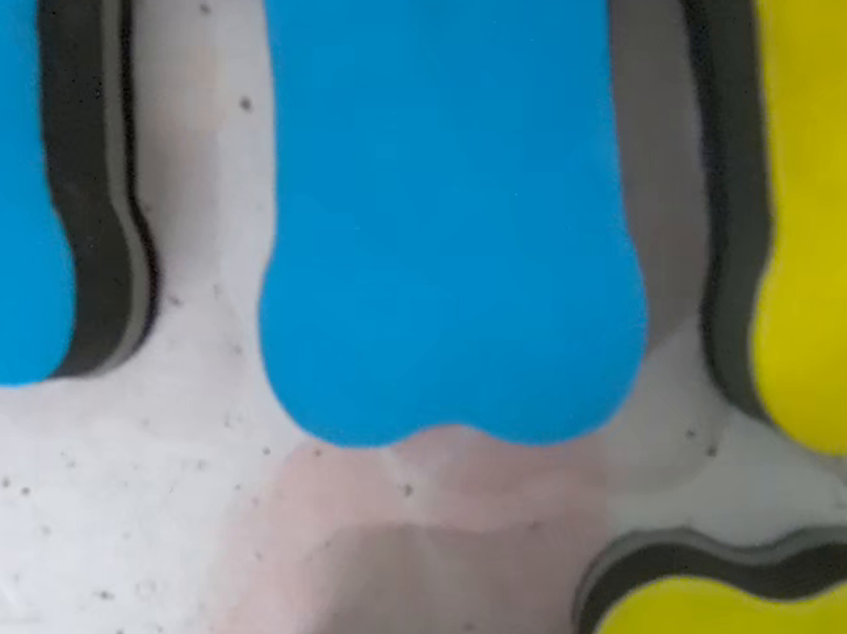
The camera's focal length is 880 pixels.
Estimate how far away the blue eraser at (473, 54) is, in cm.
8.4
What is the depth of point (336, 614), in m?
0.114
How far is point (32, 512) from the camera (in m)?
0.120
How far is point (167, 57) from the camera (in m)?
0.109
